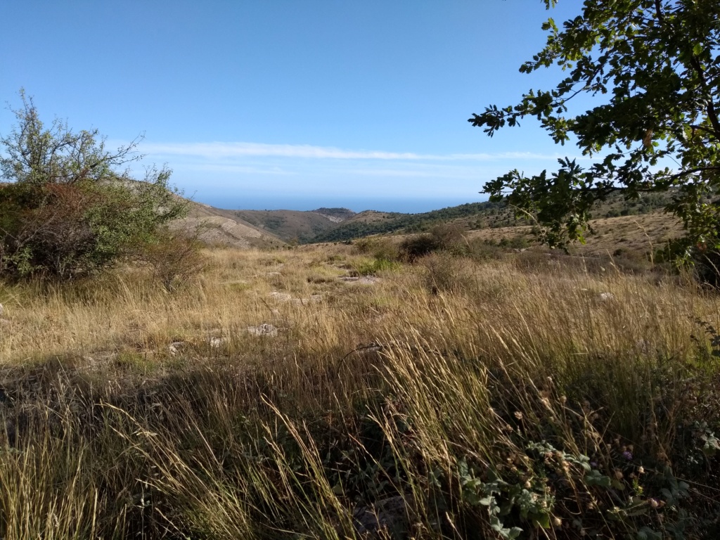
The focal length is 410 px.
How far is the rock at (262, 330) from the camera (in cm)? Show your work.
Opposite edges: (247, 329), (277, 330)
Physical size ≈ 34.8 cm
Size in the image = √((277 − 247)² + (330 − 329)²) = 30 px
Distance from the camera = focal length × physical size ÷ size in the image = 410 × 34.8 ÷ 30 = 475.6 cm
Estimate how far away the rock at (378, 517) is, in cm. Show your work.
Opposite edges: (353, 517), (409, 517)
Physical size ≈ 22.6 cm
Size in the image = 409 − 353 = 56 px
Distance from the camera = focal length × physical size ÷ size in the image = 410 × 22.6 ÷ 56 = 165.5 cm
